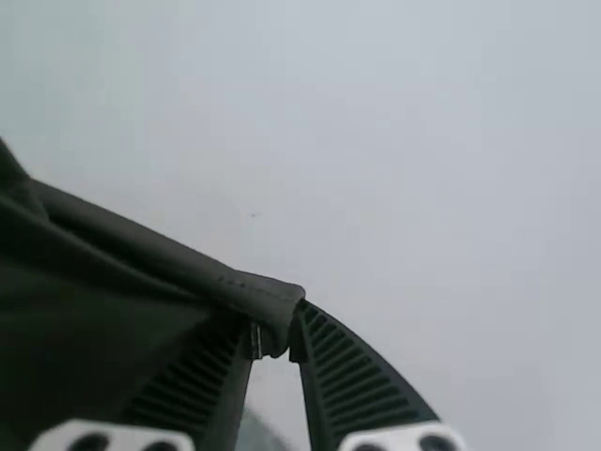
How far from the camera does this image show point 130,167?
0.294 meters

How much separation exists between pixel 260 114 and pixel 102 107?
105 millimetres

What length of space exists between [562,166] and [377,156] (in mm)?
126

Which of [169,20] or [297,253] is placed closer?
[169,20]

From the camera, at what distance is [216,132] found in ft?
0.937

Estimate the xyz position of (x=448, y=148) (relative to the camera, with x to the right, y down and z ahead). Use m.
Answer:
(0.094, -0.052, 0.286)

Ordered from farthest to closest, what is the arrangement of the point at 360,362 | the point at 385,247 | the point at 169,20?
the point at 385,247 > the point at 169,20 > the point at 360,362

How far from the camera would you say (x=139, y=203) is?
305 mm

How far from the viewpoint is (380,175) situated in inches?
11.45

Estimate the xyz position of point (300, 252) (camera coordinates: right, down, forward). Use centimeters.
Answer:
(-0.7, 2.0, 31.7)

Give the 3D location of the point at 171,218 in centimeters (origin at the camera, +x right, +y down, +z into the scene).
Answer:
(-10.1, -0.6, 31.0)

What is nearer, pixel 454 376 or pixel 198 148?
pixel 198 148

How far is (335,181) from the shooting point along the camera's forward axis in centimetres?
29.3

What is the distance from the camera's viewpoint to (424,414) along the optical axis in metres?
0.085

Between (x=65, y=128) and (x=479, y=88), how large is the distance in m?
0.279

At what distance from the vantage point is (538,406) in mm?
345

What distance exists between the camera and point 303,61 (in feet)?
0.914

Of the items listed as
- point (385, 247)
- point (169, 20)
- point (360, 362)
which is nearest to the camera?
point (360, 362)

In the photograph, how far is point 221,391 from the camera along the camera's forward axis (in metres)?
0.088

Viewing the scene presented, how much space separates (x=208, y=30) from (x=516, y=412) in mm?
370

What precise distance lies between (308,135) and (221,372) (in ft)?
0.703

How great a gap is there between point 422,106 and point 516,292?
157 mm
